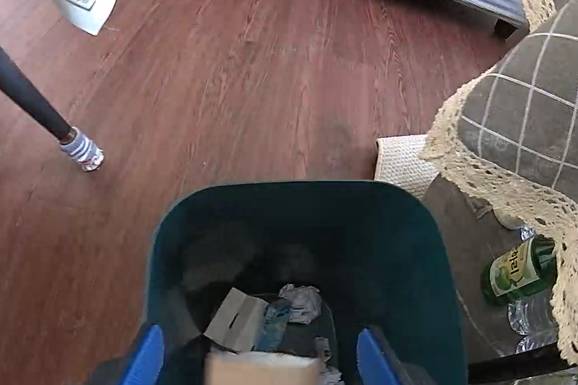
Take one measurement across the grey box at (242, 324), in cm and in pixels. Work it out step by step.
Real size ≈ 6.4 cm
Opposite edges: (214, 313), (259, 331)
Apparent size = √((259 − 214)² + (331 − 313)²) = 48 px
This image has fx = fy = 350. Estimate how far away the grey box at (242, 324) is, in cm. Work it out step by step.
Depth = focal length × real size / apparent size = 350 × 6.4 / 48 = 46.7 cm
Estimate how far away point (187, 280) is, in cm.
35.0
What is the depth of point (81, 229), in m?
0.536
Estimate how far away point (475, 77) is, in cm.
75.6
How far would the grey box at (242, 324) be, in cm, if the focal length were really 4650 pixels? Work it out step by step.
Depth = focal length × real size / apparent size = 4650 × 6.4 / 48 = 620.0 cm
